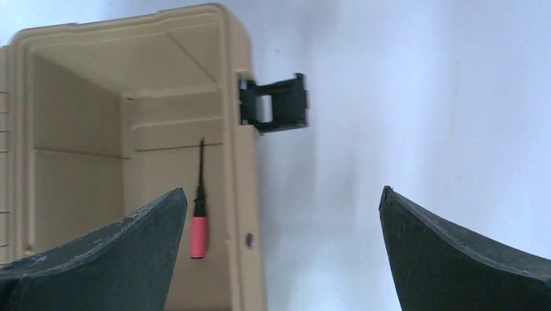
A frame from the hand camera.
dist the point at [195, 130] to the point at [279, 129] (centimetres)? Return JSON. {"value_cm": 18.9}
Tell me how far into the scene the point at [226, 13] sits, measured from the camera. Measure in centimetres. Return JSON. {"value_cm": 31.8}
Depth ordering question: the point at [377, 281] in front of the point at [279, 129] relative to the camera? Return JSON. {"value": false}
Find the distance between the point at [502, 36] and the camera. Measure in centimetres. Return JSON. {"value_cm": 45.1}
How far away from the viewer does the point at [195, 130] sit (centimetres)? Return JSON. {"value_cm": 49.0}
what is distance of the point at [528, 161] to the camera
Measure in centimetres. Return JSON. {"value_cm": 43.0}
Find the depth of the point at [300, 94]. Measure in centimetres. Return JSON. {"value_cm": 32.3}
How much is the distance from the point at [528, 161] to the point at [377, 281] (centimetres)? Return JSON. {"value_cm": 25.1}
